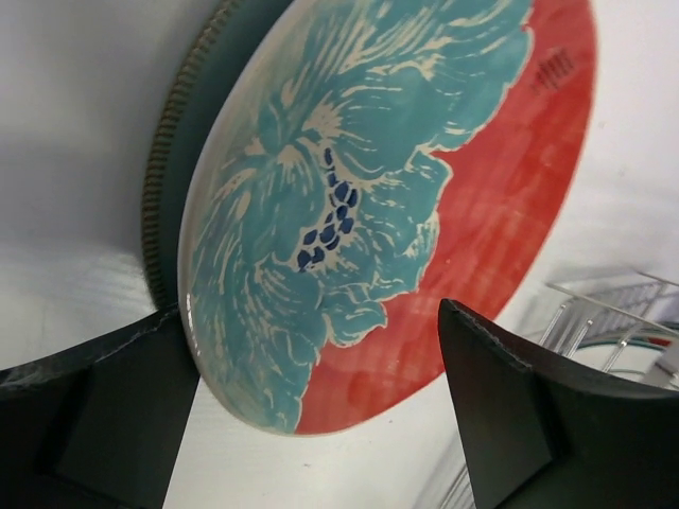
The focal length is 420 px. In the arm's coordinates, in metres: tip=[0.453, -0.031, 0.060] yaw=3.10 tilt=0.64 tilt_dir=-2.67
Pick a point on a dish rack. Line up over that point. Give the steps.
Dish rack: at (578, 328)
Going straight down, the gripper lands at: (298, 278)
Error right in the picture ≈ 0.298 m
Error up in the picture ≈ -0.179 m
Picture right, in the arm's axes = (cos(yaw), sin(yaw)) = (cos(3.10), sin(3.10)) = (-0.999, 0.042)
Picture up, in the arm's axes = (-sin(yaw), cos(yaw)) = (-0.042, -0.999)
Move = error right × picture right + error up × picture up = 0.298 × (-0.999, 0.042) + (-0.179) × (-0.042, -0.999) = (-0.290, 0.191) m
Target = tip + move = (0.453, -0.031) + (-0.290, 0.191) = (0.163, 0.160) m
Length of the move = √((-0.290)² + 0.191²) = 0.347 m
Lined up to begin with (within 0.02 m)? 0.347 ≥ 0.02, so no
